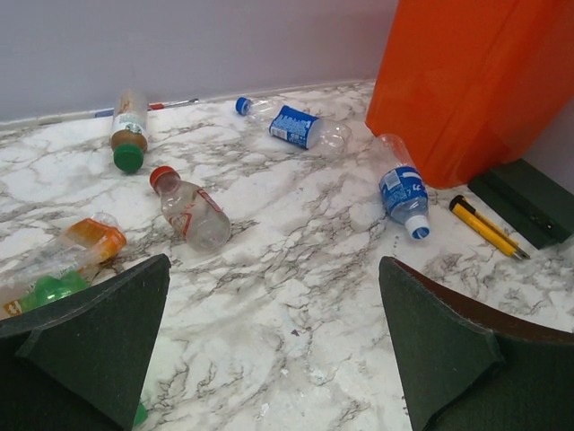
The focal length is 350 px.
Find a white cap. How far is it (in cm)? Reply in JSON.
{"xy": [417, 224], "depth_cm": 49.4}
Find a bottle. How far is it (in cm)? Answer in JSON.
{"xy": [192, 213], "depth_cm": 42.7}
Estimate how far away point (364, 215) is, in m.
0.551
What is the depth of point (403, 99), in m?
0.622
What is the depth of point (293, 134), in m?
0.623
